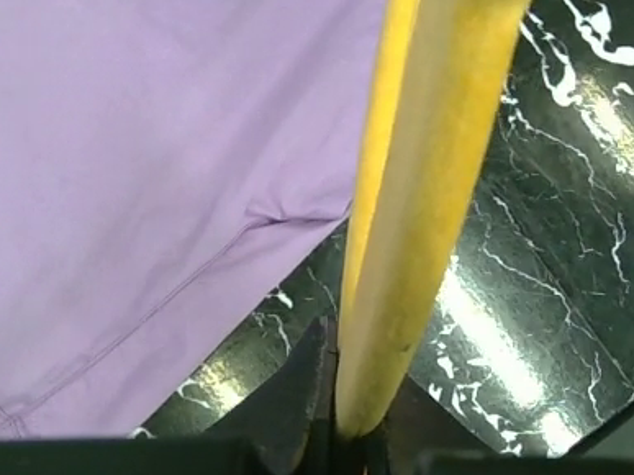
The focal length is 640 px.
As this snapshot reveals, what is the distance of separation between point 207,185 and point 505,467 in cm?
33.5

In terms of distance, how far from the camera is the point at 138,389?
0.363 meters

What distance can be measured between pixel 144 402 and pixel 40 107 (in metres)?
0.173

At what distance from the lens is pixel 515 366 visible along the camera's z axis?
1.266 feet

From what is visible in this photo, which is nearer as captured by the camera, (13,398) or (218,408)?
(218,408)

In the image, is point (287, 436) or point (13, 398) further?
point (13, 398)

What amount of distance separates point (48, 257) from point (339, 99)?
0.598ft

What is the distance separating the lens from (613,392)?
38.4 cm

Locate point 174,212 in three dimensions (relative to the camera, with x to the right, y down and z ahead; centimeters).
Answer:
(-7.9, -1.4, 36.4)

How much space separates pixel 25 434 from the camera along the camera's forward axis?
360 millimetres

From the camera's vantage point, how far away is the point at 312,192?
1.196ft

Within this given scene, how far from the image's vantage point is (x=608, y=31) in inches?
15.40

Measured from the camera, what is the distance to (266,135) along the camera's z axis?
362mm

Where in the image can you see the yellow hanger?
(421, 144)

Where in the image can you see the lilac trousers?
(77, 95)

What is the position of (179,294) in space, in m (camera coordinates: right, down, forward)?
(-0.076, 0.032, 0.362)

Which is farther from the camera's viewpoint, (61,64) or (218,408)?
(61,64)

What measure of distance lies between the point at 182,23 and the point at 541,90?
0.716 ft

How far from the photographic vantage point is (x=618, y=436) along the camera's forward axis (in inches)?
15.01
